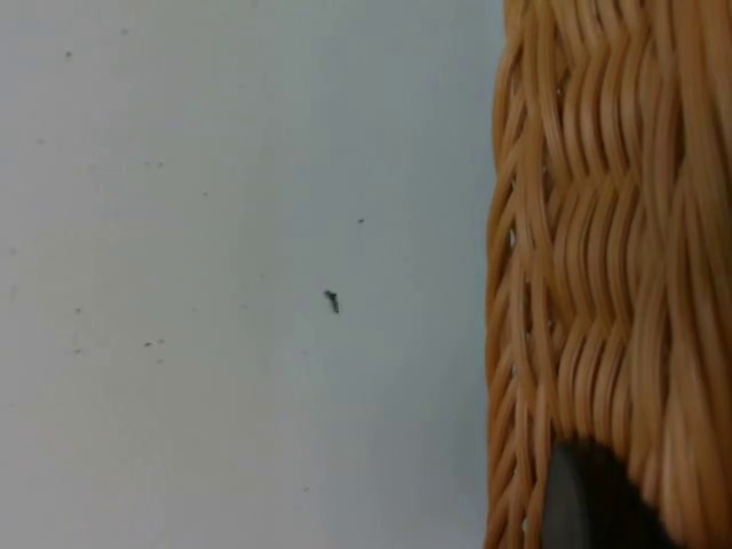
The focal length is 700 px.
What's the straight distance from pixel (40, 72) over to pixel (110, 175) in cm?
Looks like 3.5 centimetres.
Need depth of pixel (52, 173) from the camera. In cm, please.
I'd estimate 20.9 centimetres.
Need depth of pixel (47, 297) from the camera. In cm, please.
20.9 centimetres or so.
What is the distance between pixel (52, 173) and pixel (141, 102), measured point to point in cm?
Estimated: 3.5 centimetres.
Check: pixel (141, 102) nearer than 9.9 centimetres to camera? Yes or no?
No
